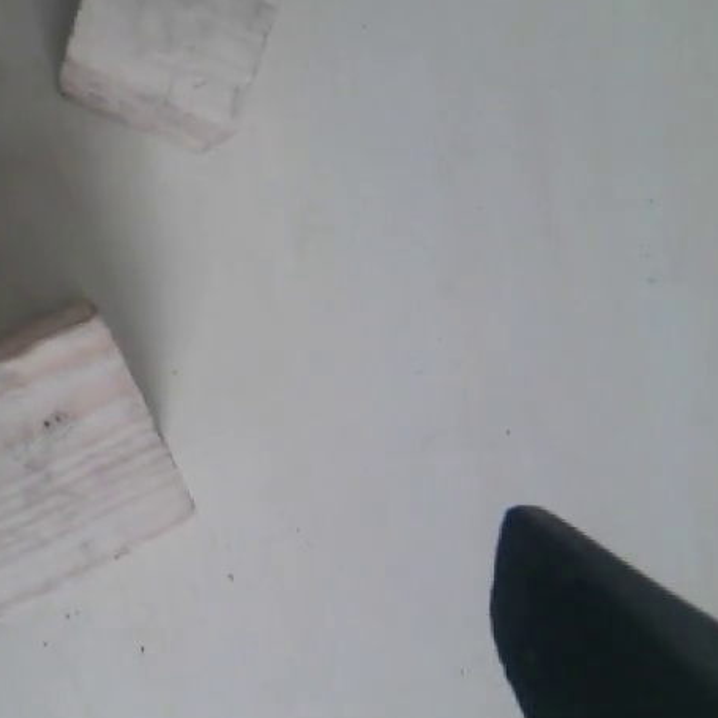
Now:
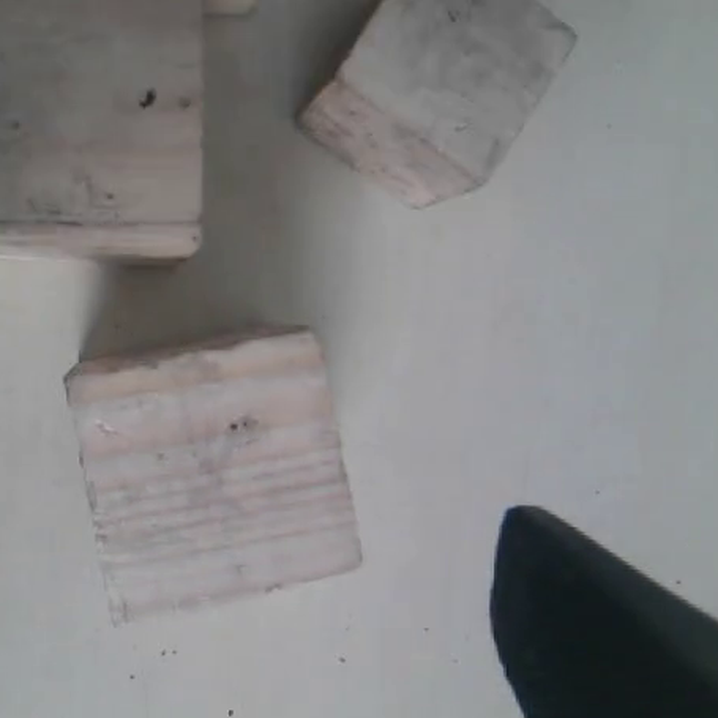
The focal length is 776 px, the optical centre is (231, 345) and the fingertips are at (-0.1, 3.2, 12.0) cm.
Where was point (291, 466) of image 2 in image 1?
[110, 444]
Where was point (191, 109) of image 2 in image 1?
out of view
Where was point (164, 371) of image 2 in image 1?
out of view
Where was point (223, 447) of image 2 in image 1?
[42, 445]
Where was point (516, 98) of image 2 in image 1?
[244, 42]
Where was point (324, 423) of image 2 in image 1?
[131, 398]
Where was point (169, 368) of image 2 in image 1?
out of view
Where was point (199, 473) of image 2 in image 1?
[26, 473]
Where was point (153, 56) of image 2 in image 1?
out of view
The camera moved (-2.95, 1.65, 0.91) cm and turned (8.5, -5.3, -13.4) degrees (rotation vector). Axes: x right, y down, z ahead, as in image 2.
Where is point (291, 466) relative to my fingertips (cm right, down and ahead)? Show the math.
Same point in image 1: (110, 444)
Lens distortion: small
Without the rotation = (110, 444) rotated by (-8.5, 5.3, 13.4) degrees = (146, 538)
Shift in x = 146 - 291 = -145 px
Pixels from centre = 146 - 231 = -85 px
Depth = (focal length * move right - pixels from centre * move ahead) / shift = (776 * (-2.95) - (-85) * 0.91) / (-145) = (-2289.2 - (-77.35)) / (-145) = -2211.85 / (-145) = 15.3 cm
Right of the camera = (x - centre x) * depth / focal length = (291 - 231) * 15.3 / 776 = 1.2 cm
Down from the camera = (y - centre y) * depth / focal length = (466 - 345) * 15.3 / 776 = 2.4 cm
Offset = (right, down, depth) - fingertips = (1.2, 2.4, 15.3) - (-0.1, 3.2, 12.0) = (1.3, -0.8, 3.3) cm
Between the fingers? no
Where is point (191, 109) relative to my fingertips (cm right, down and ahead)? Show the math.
Same point in image 1: out of view, so can't triangulate
Depth by eye ~ 13.8 cm
Right of the camera = (x - centre x) * depth / focal length = (191 - 231) * 13.8 / 776 = -0.7 cm
Down from the camera = (y - centre y) * depth / focal length = (109 - 345) * 13.8 / 776 = -4.2 cm
Offset = (right, down, depth) - fingertips = (-0.7, -4.2, 13.8) - (-0.1, 3.2, 12.0) = (-0.6, -7.4, 1.8) cm
Between the fingers? no
